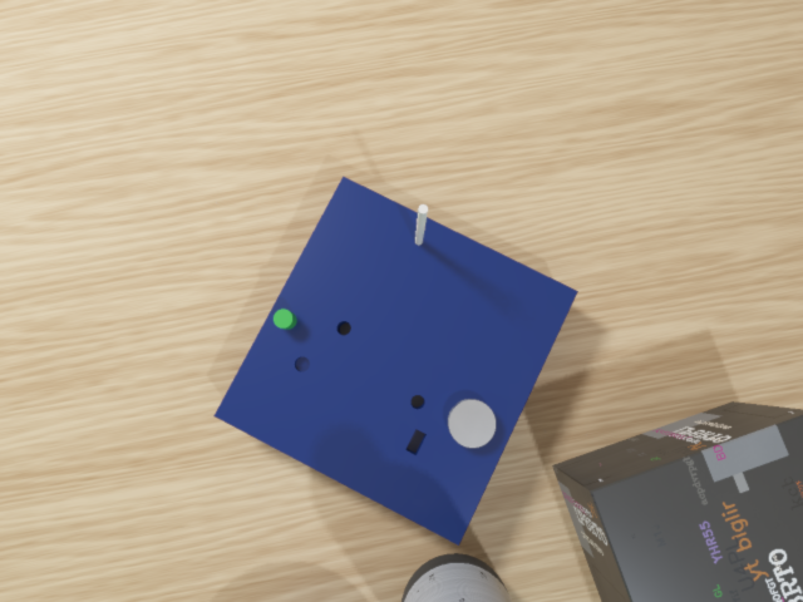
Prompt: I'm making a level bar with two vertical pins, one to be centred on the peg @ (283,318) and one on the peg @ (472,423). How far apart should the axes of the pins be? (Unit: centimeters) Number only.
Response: 12

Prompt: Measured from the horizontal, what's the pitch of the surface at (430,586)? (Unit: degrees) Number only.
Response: 90

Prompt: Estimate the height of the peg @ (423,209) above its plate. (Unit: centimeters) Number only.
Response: 6

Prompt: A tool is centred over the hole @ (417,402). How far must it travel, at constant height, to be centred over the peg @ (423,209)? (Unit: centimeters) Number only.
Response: 9

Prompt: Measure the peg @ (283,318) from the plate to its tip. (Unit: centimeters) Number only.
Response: 1

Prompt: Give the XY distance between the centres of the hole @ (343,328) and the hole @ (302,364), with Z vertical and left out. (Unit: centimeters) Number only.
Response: 3

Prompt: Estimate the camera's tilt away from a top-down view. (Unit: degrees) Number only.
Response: 7

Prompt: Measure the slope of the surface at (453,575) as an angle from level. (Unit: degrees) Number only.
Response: 90

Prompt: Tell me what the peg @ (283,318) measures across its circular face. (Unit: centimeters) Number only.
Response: 1

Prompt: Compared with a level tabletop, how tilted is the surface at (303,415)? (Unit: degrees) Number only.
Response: 0

